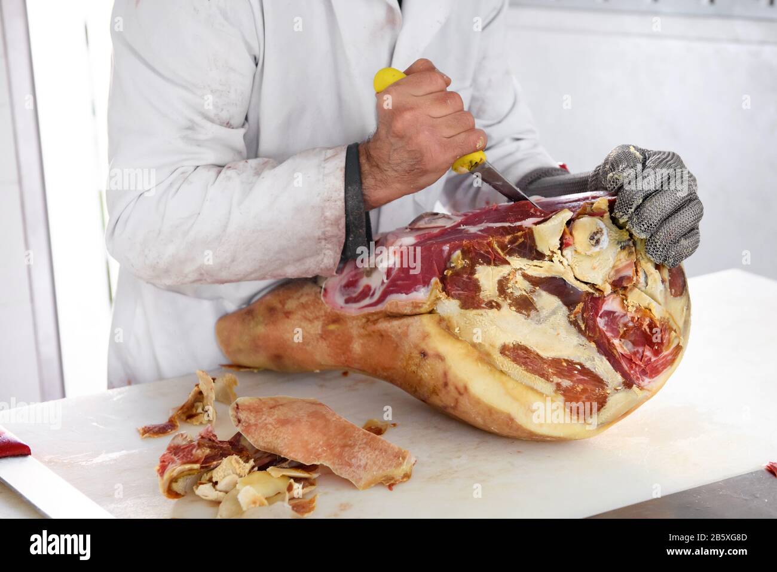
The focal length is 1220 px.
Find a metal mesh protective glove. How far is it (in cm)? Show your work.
Position in the image: (637, 198)
Opposite edges: (535, 170), (699, 219)
Size in the image = √((699 − 535)² + (219 − 170)²) = 171 px
Real size ≈ 20.2 cm
Distance from the camera = focal length × real size / size in the image = 1220 × 20.2 / 171 = 144.1 cm
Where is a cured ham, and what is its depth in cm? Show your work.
Position in the image: (488, 318)
Opposite edges: (220, 321), (686, 313)
Size in the image = √((686 − 220)² + (321 − 313)²) = 466 px
Real size ≈ 55.1 cm
Distance from the camera = focal length × real size / size in the image = 1220 × 55.1 / 466 = 144.3 cm
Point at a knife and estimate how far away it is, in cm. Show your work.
Position in the image: (465, 161)
Opposite edges: (375, 74), (543, 209)
Size in the image = √((543 − 375)² + (209 − 74)²) = 216 px
Real size ≈ 26.5 cm
Distance from the camera = focal length × real size / size in the image = 1220 × 26.5 / 216 = 149.7 cm
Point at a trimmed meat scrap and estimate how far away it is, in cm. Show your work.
Position in the image: (320, 440)
Opposite edges: (232, 407), (410, 472)
Size in the image = √((410 − 232)² + (472 − 407)²) = 189 px
Real size ≈ 21.4 cm
Distance from the camera = focal length × real size / size in the image = 1220 × 21.4 / 189 = 138.1 cm
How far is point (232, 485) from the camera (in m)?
1.338
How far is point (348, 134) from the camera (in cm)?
164.9
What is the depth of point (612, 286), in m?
1.442
